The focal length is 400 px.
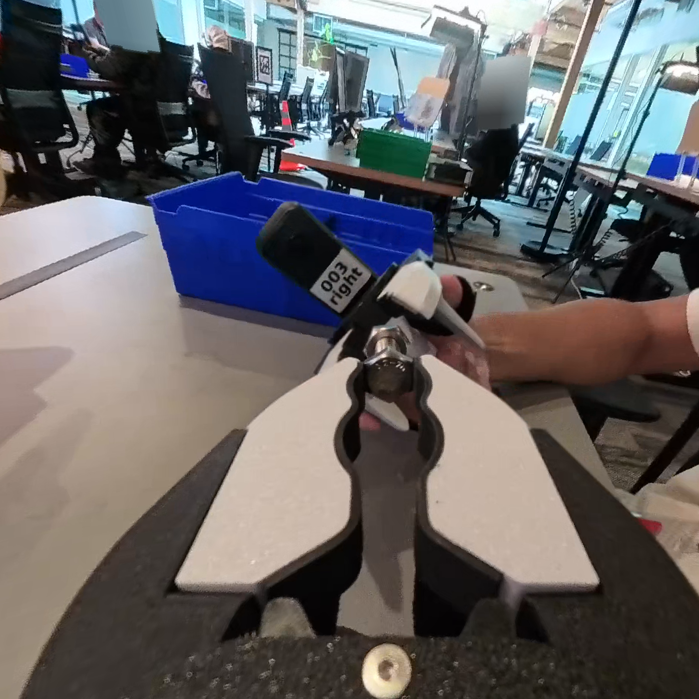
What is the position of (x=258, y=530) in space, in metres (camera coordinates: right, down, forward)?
(-0.015, 0.032, 0.070)

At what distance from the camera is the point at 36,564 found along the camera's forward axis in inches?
8.40

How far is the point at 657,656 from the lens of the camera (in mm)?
45

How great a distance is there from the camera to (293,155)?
1742mm

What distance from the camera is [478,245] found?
3.68 meters

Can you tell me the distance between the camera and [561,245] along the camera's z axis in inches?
156.24

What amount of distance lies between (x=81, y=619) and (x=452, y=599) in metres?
0.06

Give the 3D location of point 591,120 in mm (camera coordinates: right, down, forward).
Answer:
(1916, -1769, 3152)

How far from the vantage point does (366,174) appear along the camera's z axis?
1669mm

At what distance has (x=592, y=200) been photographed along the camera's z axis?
3.57 m

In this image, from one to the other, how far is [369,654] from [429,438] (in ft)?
0.17

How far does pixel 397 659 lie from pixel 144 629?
0.04 m

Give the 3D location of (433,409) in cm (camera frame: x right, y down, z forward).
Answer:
(2.2, 1.5, 9.8)

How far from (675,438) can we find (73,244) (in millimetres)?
1110

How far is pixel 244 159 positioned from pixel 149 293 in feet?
6.30

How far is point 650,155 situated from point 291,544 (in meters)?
5.78

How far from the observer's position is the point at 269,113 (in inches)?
188.77

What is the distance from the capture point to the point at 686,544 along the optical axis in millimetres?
316
